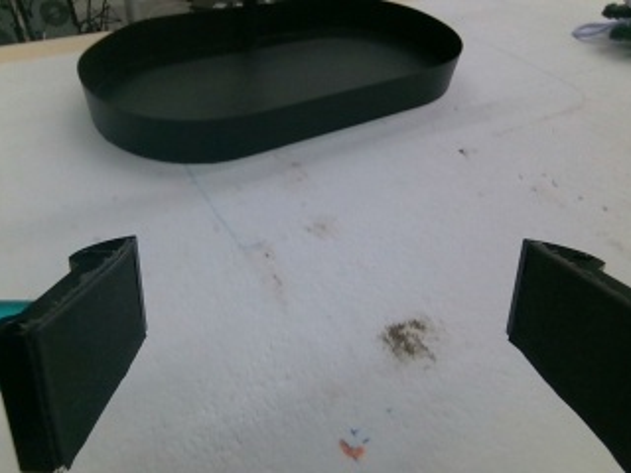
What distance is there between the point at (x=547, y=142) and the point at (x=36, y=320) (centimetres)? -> approx 33.5 centimetres
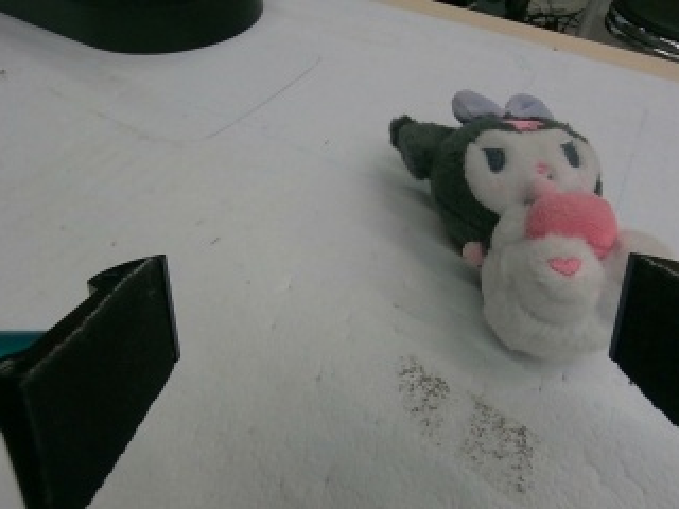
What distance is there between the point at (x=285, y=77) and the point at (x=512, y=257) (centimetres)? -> approx 21.3 centimetres
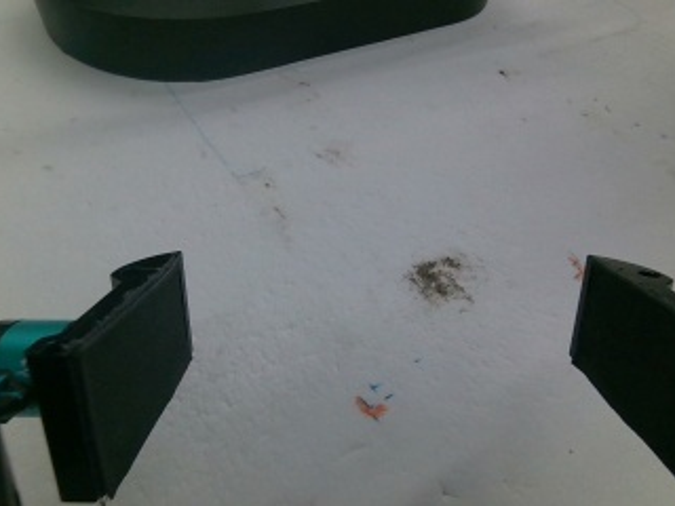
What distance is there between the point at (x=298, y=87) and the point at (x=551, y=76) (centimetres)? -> approx 14.8 centimetres
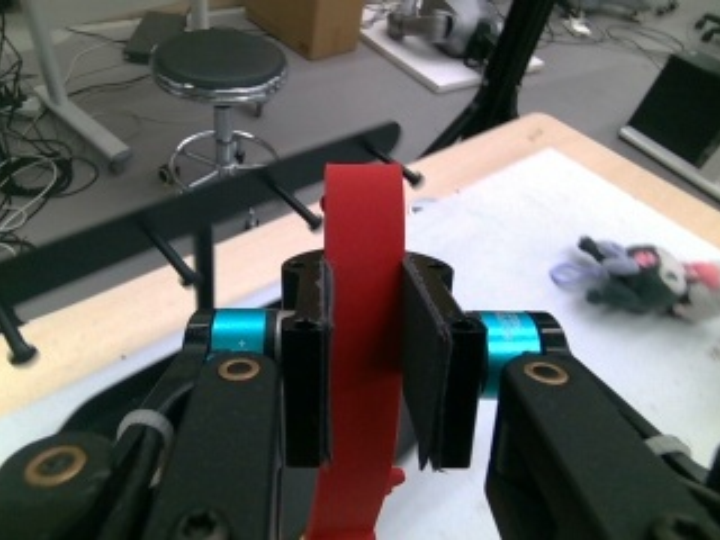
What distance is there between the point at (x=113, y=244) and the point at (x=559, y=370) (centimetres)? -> approx 18.7 centimetres
